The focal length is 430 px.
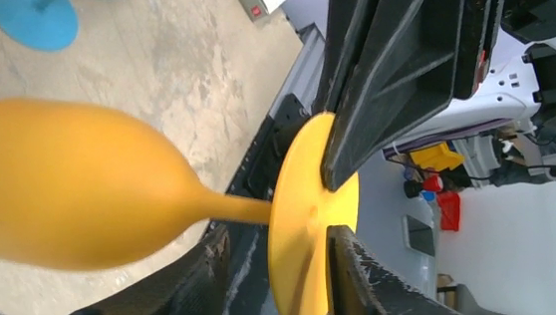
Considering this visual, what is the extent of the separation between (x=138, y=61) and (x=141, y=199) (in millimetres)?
346

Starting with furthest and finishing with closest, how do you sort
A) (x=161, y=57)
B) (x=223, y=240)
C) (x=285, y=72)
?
(x=285, y=72), (x=161, y=57), (x=223, y=240)

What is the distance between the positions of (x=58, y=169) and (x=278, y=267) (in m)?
0.084

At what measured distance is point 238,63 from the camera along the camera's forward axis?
603mm

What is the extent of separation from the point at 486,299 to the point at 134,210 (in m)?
2.872

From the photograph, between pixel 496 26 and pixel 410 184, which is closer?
pixel 496 26

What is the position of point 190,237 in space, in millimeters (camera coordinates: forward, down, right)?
(465, 86, -92)

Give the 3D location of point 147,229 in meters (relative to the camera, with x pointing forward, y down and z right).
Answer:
(0.163, 0.027, -0.048)

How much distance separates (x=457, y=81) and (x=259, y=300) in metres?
0.392

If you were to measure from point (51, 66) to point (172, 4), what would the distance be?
191mm

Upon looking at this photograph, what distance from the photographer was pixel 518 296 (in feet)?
8.035

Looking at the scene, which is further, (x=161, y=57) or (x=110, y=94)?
(x=161, y=57)

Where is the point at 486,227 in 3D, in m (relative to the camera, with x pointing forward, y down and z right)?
(2.935, 0.500, 1.488)

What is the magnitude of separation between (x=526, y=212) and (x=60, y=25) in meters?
3.133

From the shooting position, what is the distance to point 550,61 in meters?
0.454

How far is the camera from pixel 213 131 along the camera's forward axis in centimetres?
53.1

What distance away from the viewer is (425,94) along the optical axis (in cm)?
18.6

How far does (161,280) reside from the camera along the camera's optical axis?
0.096 m

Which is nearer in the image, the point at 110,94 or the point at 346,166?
the point at 346,166

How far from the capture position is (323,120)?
0.146 m

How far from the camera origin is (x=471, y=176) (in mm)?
1459

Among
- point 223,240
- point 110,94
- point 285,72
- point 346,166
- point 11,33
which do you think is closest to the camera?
point 223,240

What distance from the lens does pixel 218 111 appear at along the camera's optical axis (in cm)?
54.9
